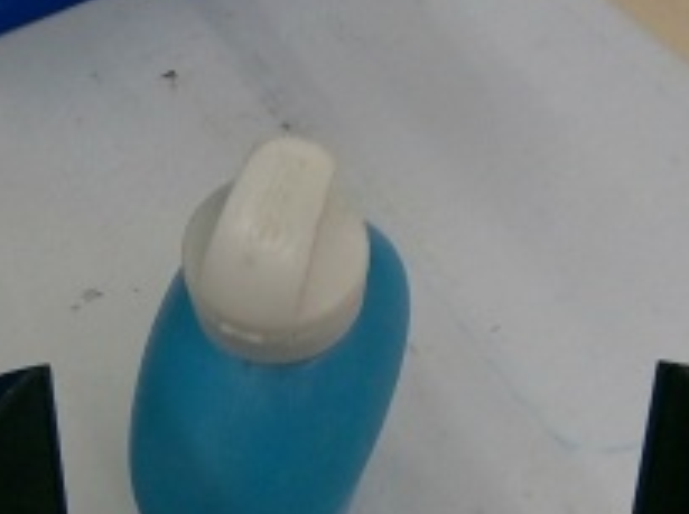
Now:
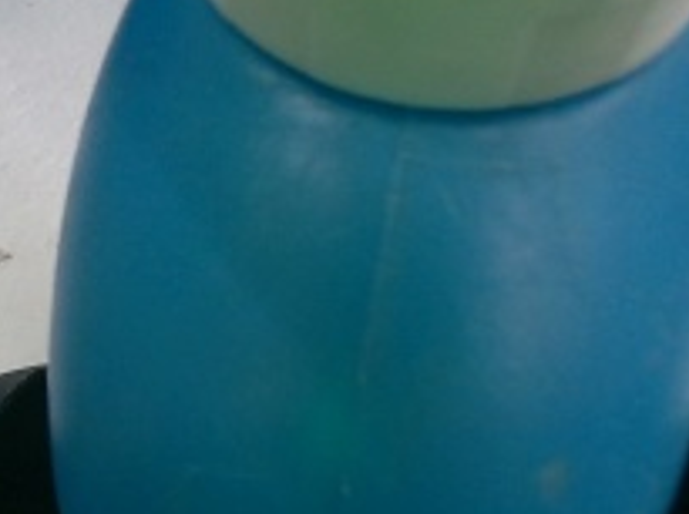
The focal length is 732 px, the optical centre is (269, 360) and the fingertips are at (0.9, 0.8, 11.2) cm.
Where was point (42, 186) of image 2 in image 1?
[129, 243]
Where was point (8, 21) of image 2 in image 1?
[117, 111]
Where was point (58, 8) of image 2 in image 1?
[155, 103]
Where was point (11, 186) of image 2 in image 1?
[108, 242]
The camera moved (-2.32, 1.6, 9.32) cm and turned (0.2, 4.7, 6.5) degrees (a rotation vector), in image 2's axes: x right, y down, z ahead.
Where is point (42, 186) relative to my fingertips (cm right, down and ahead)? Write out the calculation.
In image 1: (129, 243)
Lens distortion: small
With the camera's turn undone = (129, 243) rotated by (-0.2, -4.7, -6.5) degrees = (53, 264)
Parallax in y = 264 − 186 = 78 px
Pixels from centre = 264 − 360 = -96 px
Depth = (focal length × move down − pixels from centre × move ahead) ÷ parallax = (732 × 1.6 − (-96) × 9.32) ÷ 78 = (1171.2 − (-894.72)) ÷ 78 = 2065.92 ÷ 78 = 26.5 cm
Right of the camera = (x − centre x) × depth ÷ focal length = (42 − 269) × 26.5 ÷ 732 = -8.2 cm
Down from the camera = (y − centre y) × depth ÷ focal length = (186 − 360) × 26.5 ÷ 732 = -6.3 cm
Offset = (right, down, depth) − fingertips = (-8.2, -6.3, 26.5) − (0.9, 0.8, 11.2) = (-9.1, -7.1, 15.3) cm
Would the fingertips close on that exact spot? no
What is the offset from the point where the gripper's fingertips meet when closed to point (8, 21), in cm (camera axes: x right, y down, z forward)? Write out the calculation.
In image 1: (117, 111)
Lens distortion: small
With the camera's turn undone = (117, 111) rotated by (-0.2, -4.7, -6.5) degrees = (26, 131)
Parallax in y = 131 − 21 = 110 px
Pixels from centre = 131 − 360 = -229 px
Depth = (focal length × move down − pixels from centre × move ahead) ÷ parallax = (732 × 1.6 − (-229) × 9.32) ÷ 110 = (1171.2 − (-2134.28)) ÷ 110 = 3305.48 ÷ 110 = 30.0 cm
Right of the camera = (x − centre x) × depth ÷ focal length = (8 − 269) × 30.0 ÷ 732 = -10.7 cm
Down from the camera = (y − centre y) × depth ÷ focal length = (21 − 360) × 30.0 ÷ 732 = -13.9 cm
Offset = (right, down, depth) − fingertips = (-10.7, -13.9, 30.0) − (0.9, 0.8, 11.2) = (-11.6, -14.7, 18.8) cm
Would the fingertips close on that exact spot? no
